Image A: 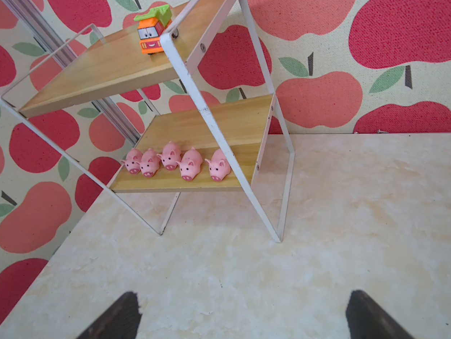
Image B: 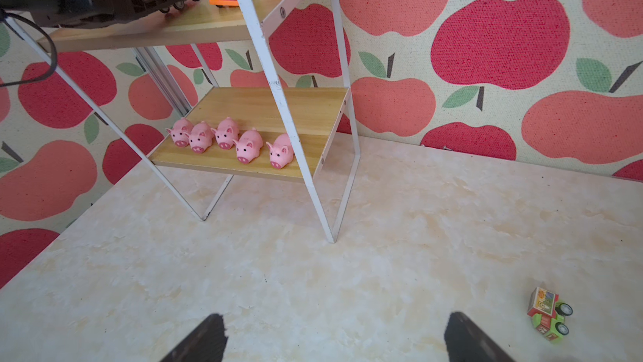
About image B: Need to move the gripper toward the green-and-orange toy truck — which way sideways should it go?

right

